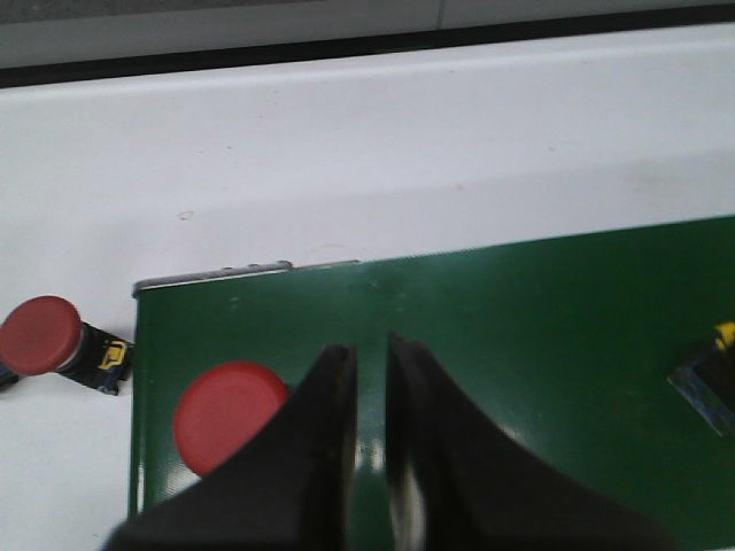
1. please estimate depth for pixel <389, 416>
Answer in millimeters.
It's 121 mm away.
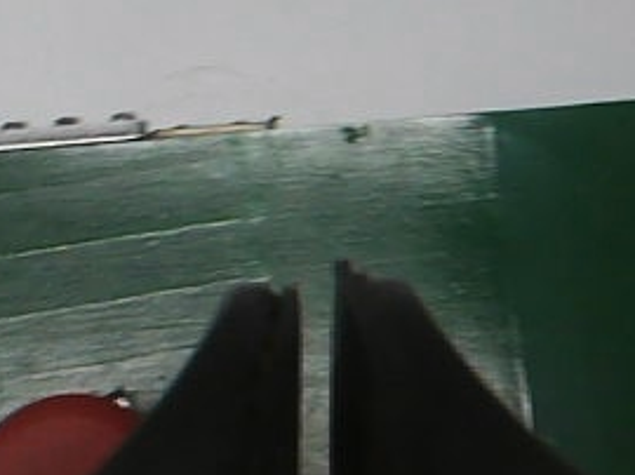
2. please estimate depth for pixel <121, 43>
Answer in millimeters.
It's 365 mm away.
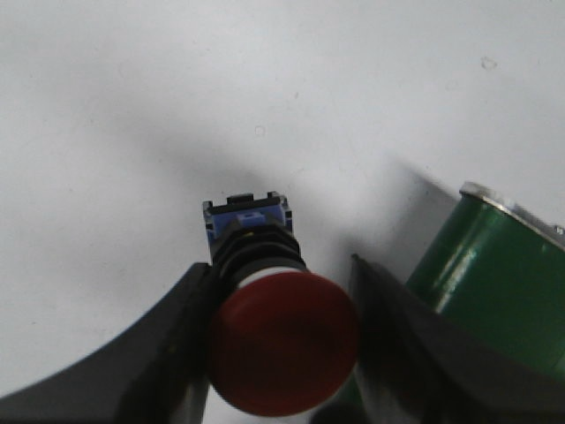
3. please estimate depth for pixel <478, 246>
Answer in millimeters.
It's 167 mm away.
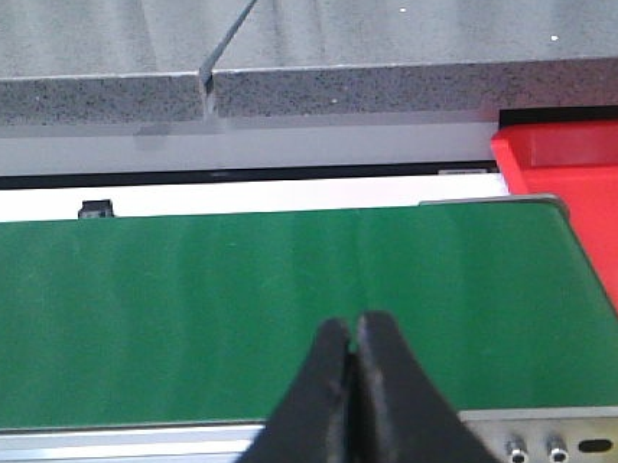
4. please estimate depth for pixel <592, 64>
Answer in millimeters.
It's 492 mm away.
